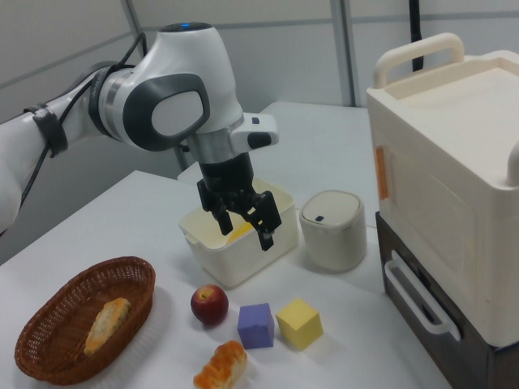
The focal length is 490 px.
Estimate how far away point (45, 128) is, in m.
0.606
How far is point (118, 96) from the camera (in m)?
0.577
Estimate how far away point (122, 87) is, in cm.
57.9
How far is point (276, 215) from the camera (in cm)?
72.7
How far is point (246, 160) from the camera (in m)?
0.706
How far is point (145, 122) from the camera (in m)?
0.569
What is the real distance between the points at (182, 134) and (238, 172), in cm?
12.3
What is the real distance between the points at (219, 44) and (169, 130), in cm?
13.1
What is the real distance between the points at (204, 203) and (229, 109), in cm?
20.4
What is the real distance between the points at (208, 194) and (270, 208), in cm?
12.8
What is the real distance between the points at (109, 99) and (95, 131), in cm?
8.3
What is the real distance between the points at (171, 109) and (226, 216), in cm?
27.8
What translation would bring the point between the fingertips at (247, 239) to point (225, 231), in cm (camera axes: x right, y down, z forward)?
-3.7, -1.2, 2.1
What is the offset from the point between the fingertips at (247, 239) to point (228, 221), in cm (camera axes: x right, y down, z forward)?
-3.3, -2.8, 2.0
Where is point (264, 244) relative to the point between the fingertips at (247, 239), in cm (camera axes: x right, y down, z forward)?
2.7, 0.4, -4.3
